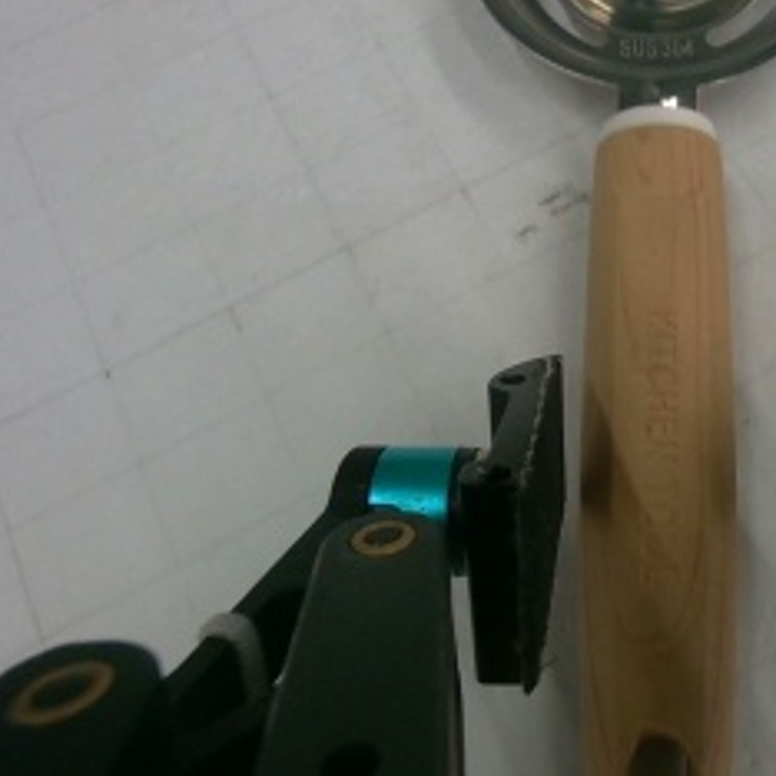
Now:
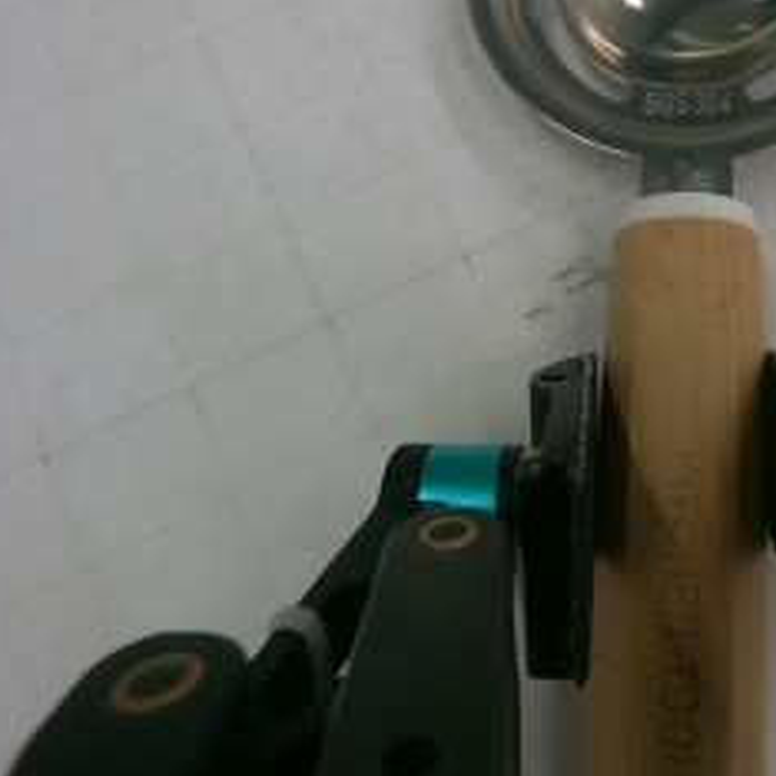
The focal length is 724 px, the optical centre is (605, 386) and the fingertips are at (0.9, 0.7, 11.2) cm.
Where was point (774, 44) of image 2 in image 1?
[731, 1]
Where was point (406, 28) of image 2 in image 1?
[410, 9]
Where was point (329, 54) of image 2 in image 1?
[344, 34]
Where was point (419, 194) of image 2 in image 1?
[423, 141]
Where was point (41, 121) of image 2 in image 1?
[103, 101]
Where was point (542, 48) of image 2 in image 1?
[533, 4]
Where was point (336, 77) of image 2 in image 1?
[350, 52]
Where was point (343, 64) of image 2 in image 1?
[356, 41]
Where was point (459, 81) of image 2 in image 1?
[457, 45]
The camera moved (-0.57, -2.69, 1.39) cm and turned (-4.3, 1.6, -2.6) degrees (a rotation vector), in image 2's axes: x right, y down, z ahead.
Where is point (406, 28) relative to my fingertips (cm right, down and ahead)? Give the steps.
Same point in image 1: (410, 9)
Lens distortion: small
Without the rotation = (410, 9) rotated by (4.3, -1.6, 2.6) degrees = (398, -76)
Disparity in y = -76 - 28 = -104 px
Pixels from centre = -76 - 386 = -462 px
Depth = (focal length * move down - pixels from centre * move ahead) / disparity = (724 * (-2.69) - (-462) * 1.39) / (-104) = (-1947.56 - (-642.18)) / (-104) = -1305.38 / (-104) = 12.6 cm
Right of the camera = (x - centre x) * depth / focal length = (406 - 605) * 12.6 / 724 = -3.5 cm
Down from the camera = (y - centre y) * depth / focal length = (28 - 386) * 12.6 / 724 = -6.2 cm
Offset = (right, down, depth) - fingertips = (-3.5, -6.2, 12.6) - (0.9, 0.7, 11.2) = (-4.4, -6.9, 1.4) cm
Would closing now pinch that exact spot? no
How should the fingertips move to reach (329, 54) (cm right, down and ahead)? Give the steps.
Same point in image 1: (344, 34)
Lens distortion: small
Without the rotation = (344, 34) rotated by (4.3, -1.6, 2.6) degrees = (328, -53)
Disparity in y = -53 - 54 = -107 px
Pixels from centre = -53 - 386 = -439 px
Depth = (focal length * move down - pixels from centre * move ahead) / disparity = (724 * (-2.69) - (-439) * 1.39) / (-107) = (-1947.56 - (-610.21)) / (-107) = -1337.35 / (-107) = 12.5 cm
Right of the camera = (x - centre x) * depth / focal length = (329 - 605) * 12.5 / 724 = -4.8 cm
Down from the camera = (y - centre y) * depth / focal length = (54 - 386) * 12.5 / 724 = -5.7 cm
Offset = (right, down, depth) - fingertips = (-4.8, -5.7, 12.5) - (0.9, 0.7, 11.2) = (-5.7, -6.4, 1.3) cm
Would closing now pinch that exact spot? no
